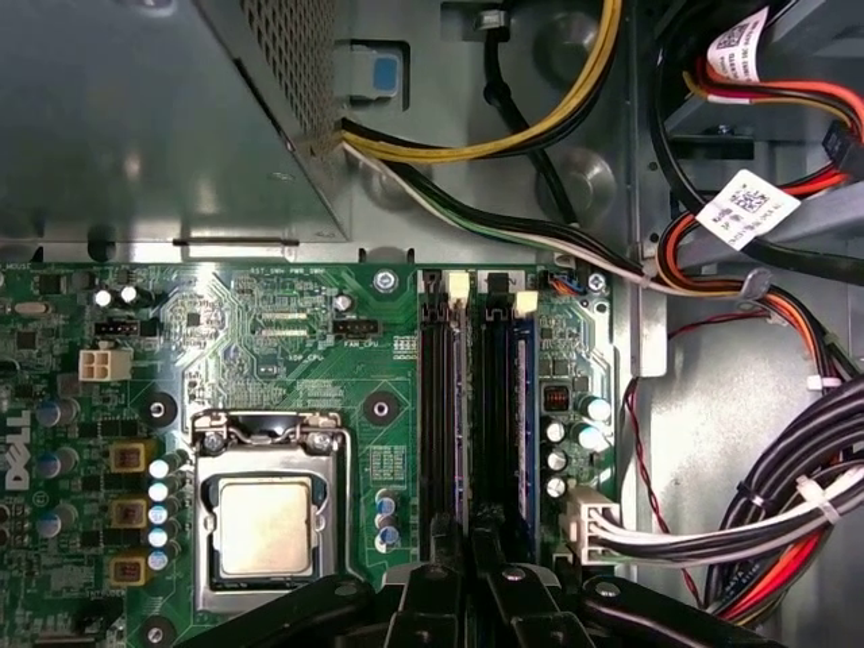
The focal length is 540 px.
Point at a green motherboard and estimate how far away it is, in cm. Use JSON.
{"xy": [218, 428], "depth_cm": 17.6}
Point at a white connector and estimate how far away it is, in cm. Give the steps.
Location: (586, 502)
Edge pixels: (584, 565), (593, 489)
Span in pixels = √((593 − 584)² + (565 − 489)²) = 77 px
Physical span ≈ 2.2 cm
Depth = focal length × physical span ÷ span in pixels = 540 × 2.2 ÷ 77 = 15.4 cm
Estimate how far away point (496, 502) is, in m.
0.17
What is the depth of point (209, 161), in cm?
10.6
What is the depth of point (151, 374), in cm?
18.0
